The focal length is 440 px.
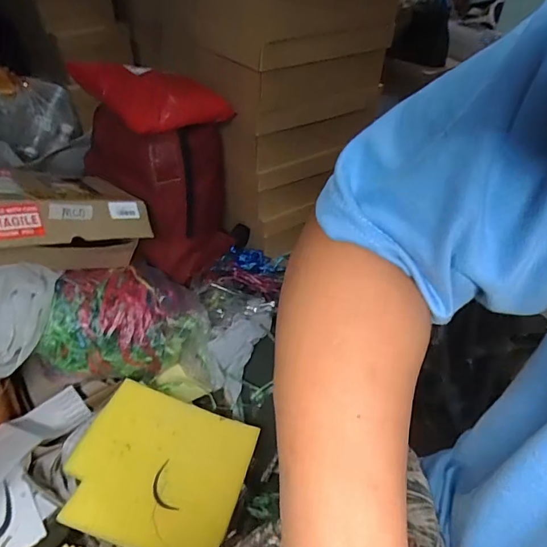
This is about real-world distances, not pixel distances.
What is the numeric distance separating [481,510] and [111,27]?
1.358 metres

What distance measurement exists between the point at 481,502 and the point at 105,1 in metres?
1.315

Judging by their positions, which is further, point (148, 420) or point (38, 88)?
point (38, 88)

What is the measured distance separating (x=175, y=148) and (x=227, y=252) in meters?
0.293

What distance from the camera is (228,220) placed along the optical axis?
1054 millimetres

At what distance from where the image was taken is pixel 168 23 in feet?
3.195

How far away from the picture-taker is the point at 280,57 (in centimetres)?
71.8

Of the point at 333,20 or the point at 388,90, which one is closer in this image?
the point at 333,20

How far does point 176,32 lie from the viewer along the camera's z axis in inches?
39.39

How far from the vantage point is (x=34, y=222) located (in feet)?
2.083

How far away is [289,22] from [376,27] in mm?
205

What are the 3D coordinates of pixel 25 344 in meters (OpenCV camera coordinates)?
(-0.378, 0.108, 0.665)

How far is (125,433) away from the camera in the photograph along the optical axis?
0.739 metres

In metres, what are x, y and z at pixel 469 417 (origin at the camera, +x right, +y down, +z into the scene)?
(0.421, 0.308, 0.937)

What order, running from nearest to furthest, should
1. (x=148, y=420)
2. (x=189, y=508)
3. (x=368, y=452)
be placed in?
(x=368, y=452)
(x=189, y=508)
(x=148, y=420)

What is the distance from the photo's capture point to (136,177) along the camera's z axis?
2.617 feet

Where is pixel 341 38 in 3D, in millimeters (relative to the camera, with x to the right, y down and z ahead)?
(117, -404, 750)

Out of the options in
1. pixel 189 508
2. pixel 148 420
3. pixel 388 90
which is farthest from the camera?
pixel 388 90

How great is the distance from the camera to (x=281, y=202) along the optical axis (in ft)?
3.047

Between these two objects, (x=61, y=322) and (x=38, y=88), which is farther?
(x=38, y=88)

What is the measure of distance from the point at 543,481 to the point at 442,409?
0.785 m

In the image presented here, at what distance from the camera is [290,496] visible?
0.198 meters

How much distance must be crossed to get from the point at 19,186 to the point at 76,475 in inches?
18.27
